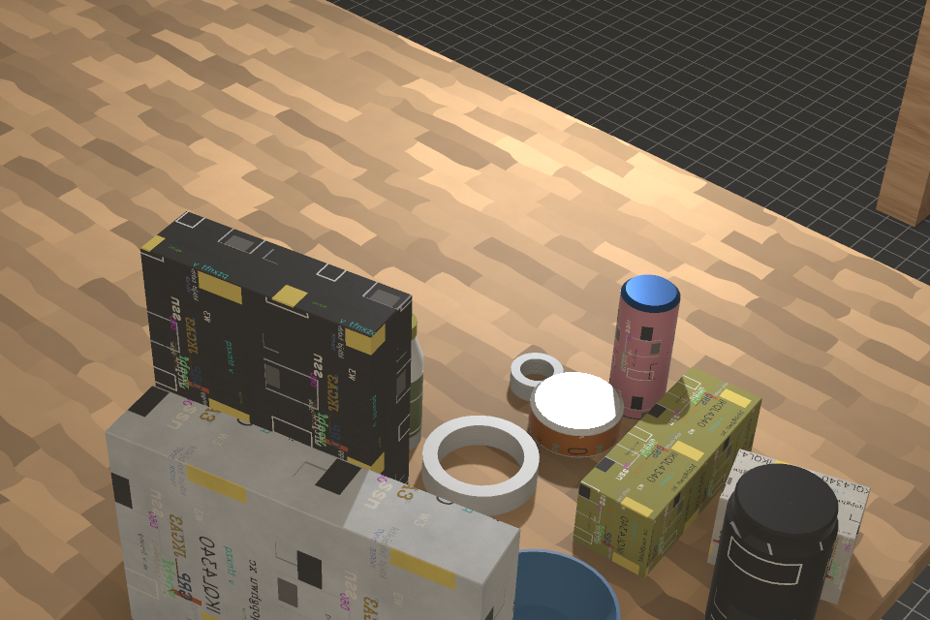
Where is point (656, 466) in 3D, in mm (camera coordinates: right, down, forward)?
(159, 130, 1288)

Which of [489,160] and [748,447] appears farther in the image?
[489,160]

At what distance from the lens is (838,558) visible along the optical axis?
123.8 cm

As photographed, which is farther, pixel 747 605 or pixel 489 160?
pixel 489 160

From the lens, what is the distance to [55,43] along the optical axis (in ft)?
6.38

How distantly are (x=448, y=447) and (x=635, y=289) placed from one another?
21.7 centimetres

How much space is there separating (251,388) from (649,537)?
1.130ft

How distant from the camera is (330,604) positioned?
1089mm

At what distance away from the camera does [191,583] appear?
1.16 meters

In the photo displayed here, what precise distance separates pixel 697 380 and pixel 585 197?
397mm

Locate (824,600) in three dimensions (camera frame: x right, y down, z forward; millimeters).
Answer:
(294, 237, 1269)

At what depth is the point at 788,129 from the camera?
300.5 cm

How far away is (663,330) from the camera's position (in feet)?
4.49

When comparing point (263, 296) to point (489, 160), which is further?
point (489, 160)

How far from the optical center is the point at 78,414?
141.2 cm

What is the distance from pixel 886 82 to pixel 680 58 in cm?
42.0

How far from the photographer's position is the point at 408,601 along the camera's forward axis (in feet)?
3.43

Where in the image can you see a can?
(644, 342)
